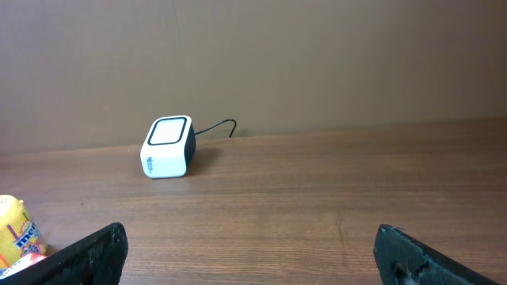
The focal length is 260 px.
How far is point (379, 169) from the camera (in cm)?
44.6
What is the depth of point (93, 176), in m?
0.550
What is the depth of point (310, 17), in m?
0.532
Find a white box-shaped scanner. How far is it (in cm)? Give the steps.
Location: (168, 150)
Edges: (142, 146), (195, 146)
Apparent size = 195 - 142 = 53 px
Actual size: about 10.3 cm
Distance = focal length * actual size / apparent size = 260 * 10.3 / 53 = 50.5 cm
